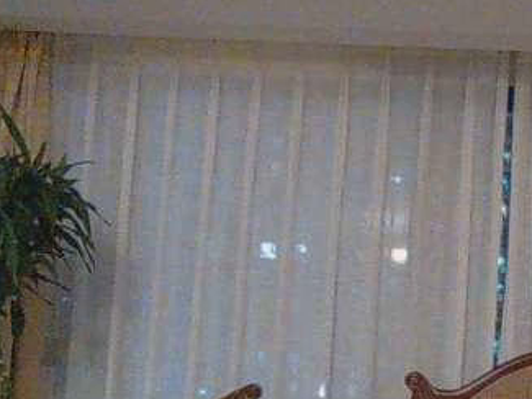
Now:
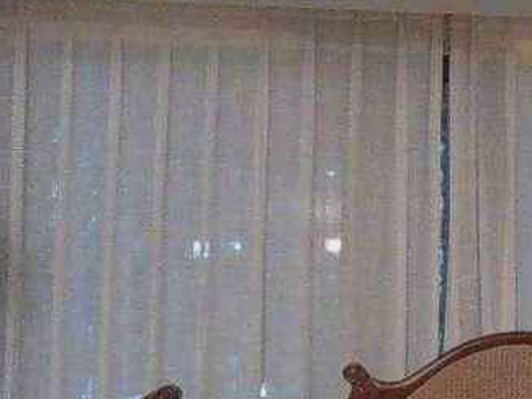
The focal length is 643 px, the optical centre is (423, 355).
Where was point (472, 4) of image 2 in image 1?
out of view
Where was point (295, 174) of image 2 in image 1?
[368, 195]
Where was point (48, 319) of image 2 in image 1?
[146, 320]
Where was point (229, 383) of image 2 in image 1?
[302, 383]
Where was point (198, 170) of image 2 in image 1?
[282, 190]
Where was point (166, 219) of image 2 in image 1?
[252, 234]
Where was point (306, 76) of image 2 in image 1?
[382, 105]
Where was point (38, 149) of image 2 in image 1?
[144, 169]
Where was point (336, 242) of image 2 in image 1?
[402, 258]
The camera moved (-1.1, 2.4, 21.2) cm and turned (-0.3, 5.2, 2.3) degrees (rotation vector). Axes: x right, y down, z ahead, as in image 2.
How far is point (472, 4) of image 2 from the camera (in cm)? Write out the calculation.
Same point in image 1: out of view, so can't triangulate
Estimated depth ≈ 236.4 cm
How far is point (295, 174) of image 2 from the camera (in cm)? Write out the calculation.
Same point in image 1: (368, 195)
Lens distortion: small
Without the rotation = (368, 195) rotated by (0.3, -5.2, -2.3) degrees = (302, 193)
Parallax in y = 193 - 174 = 19 px
Pixels from centre = 193 - 355 = -162 px
Depth = (focal length × move down - pixels from centre × move ahead) / parallax = (643 × 2.4 - (-162) × 21.2) / 19 = (1543.2 - (-3434.4)) / 19 = 4977.6 / 19 = 262.0 cm
